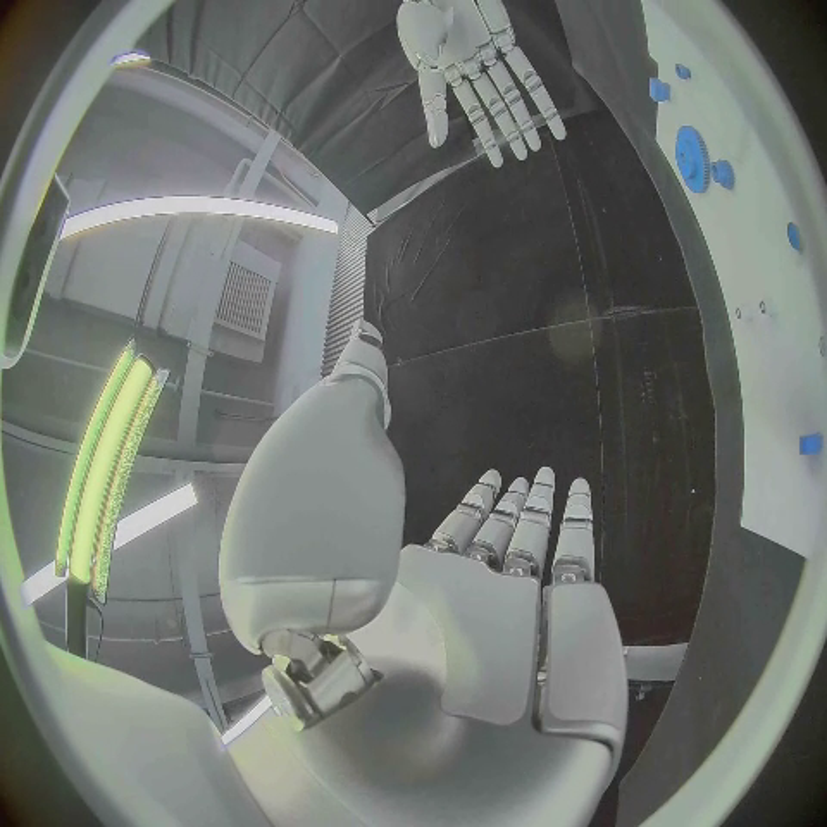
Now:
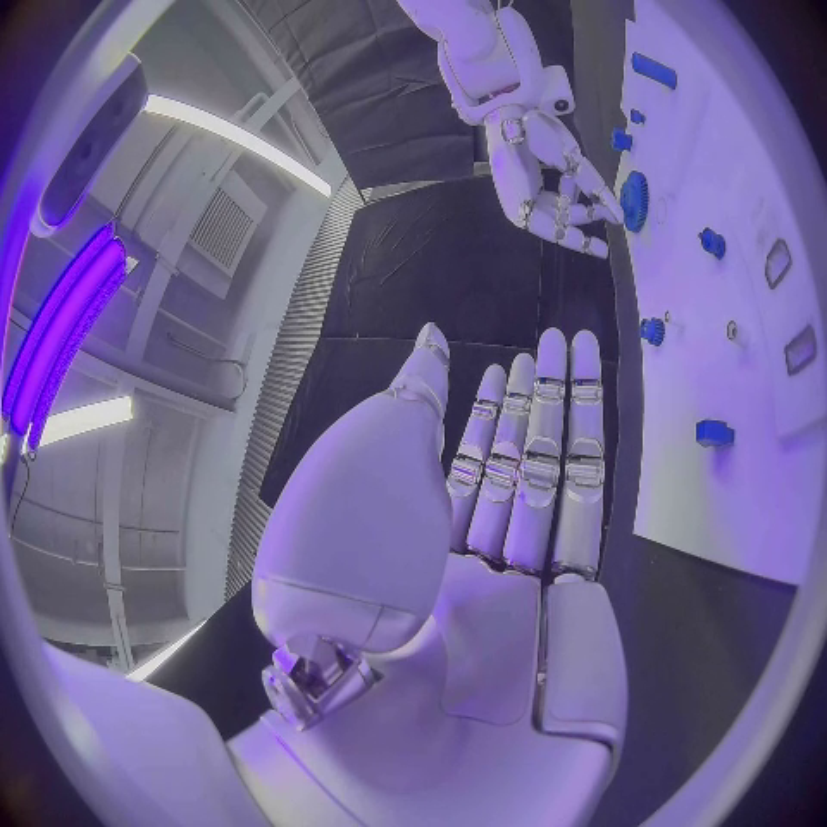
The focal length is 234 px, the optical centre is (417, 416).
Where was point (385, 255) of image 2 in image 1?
[409, 270]
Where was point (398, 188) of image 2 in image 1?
[404, 198]
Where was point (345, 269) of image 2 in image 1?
[372, 297]
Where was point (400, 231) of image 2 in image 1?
[418, 241]
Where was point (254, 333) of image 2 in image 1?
[297, 385]
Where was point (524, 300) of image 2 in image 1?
[564, 271]
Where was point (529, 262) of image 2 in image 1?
[559, 229]
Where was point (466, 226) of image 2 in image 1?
[483, 213]
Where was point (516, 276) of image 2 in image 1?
[549, 248]
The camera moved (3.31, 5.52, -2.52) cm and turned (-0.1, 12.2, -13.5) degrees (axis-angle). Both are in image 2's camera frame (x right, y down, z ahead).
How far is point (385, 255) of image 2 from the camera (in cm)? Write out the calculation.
In image 1: (409, 270)
Lens distortion: too large to triangulate
Depth ≈ 108.6 cm
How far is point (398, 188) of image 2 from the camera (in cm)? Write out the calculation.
In image 1: (404, 198)
Lens distortion: too large to triangulate
Depth ≈ 121.8 cm
